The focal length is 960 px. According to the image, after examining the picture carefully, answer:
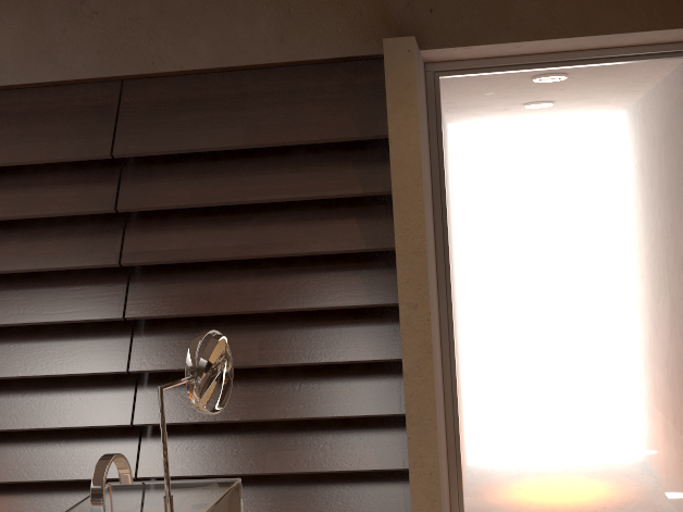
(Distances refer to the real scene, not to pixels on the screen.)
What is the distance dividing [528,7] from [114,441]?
2.10 m

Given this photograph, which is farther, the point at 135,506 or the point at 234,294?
the point at 234,294

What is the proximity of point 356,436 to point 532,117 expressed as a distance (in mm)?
1321

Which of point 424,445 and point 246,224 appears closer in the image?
point 424,445

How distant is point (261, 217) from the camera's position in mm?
3400

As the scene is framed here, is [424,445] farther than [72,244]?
No

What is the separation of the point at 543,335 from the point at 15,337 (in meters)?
1.93

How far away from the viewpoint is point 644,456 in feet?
11.5

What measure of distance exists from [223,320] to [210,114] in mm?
725

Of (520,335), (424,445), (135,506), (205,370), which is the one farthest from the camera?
(520,335)

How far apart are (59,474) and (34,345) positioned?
0.47 m

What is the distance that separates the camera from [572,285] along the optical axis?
139 inches

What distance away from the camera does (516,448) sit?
11.7 ft

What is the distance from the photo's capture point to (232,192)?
3.36 meters

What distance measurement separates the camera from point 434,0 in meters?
3.29

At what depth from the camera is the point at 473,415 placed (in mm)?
3590

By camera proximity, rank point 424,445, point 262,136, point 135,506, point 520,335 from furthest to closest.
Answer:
point 520,335 > point 262,136 > point 424,445 > point 135,506

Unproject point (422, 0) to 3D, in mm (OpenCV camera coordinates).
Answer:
(276, -868, 3301)

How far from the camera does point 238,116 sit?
11.1ft

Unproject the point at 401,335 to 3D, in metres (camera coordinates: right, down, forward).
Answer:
(0.19, 0.26, 3.09)

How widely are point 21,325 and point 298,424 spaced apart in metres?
1.09

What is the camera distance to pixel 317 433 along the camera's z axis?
3.38 m

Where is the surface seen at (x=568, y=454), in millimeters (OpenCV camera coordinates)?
(845, 741, 3541)
